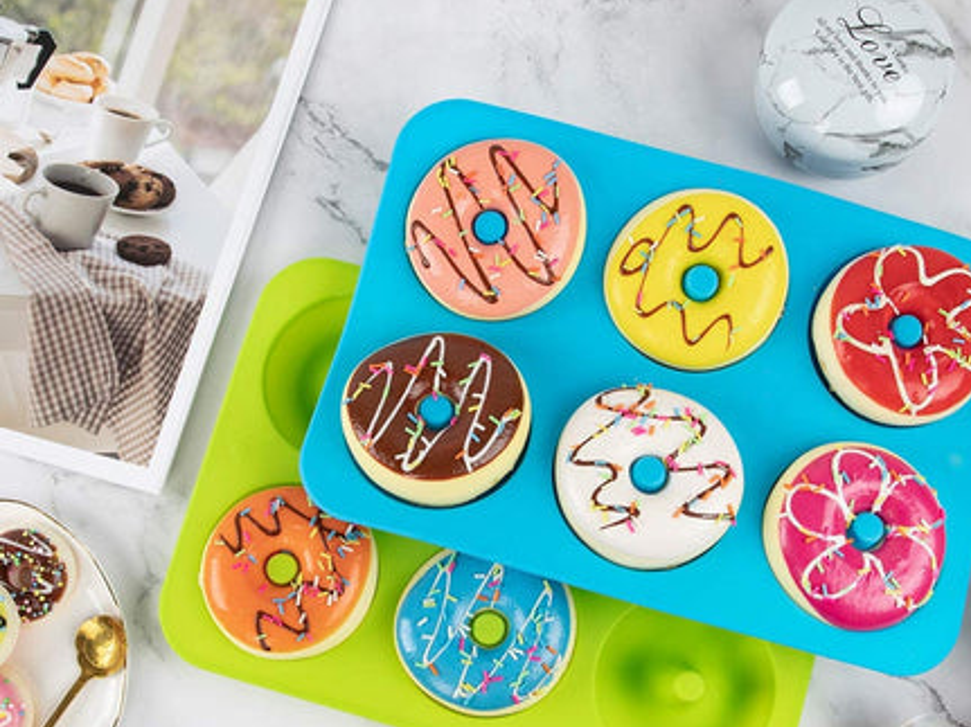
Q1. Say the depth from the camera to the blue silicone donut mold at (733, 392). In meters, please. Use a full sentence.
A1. The blue silicone donut mold at (733, 392) is at a depth of 0.620 m.

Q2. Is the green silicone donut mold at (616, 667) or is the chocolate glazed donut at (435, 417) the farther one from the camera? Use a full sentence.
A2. Of the green silicone donut mold at (616, 667) and the chocolate glazed donut at (435, 417), the more distant from the viewpoint is the green silicone donut mold.

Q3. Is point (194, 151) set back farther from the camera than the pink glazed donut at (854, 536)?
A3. Yes.

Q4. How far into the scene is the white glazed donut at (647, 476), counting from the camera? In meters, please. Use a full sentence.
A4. In this image, the depth of the white glazed donut at (647, 476) is roughly 0.586 m.

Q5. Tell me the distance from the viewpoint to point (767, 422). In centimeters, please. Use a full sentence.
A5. The distance between the lens and point (767, 422) is 61.9 cm.

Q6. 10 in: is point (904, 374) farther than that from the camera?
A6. Yes.

